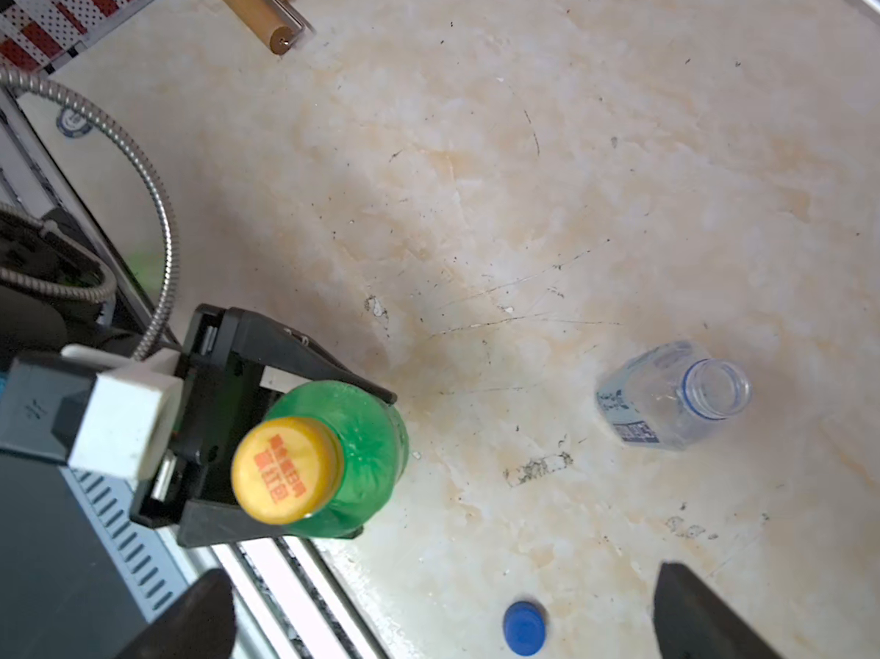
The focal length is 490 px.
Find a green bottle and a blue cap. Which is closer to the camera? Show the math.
Green bottle: at (316, 467), depth ≈ 16.7 cm
Blue cap: at (522, 617), depth ≈ 37.5 cm
Comparison: 16.7 < 37.5
Closer: green bottle
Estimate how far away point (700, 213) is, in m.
0.45
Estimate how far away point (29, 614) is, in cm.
40.1
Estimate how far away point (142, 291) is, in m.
0.46
